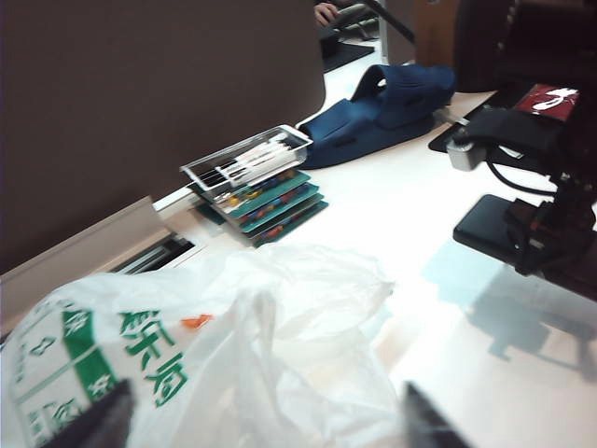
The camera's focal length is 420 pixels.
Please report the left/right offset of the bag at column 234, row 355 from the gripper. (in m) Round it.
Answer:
Estimate: 0.03 meters left.
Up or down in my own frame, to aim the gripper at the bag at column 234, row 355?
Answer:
You'd move down.
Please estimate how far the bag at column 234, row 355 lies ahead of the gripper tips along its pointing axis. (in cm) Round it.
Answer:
10 centimeters forward.
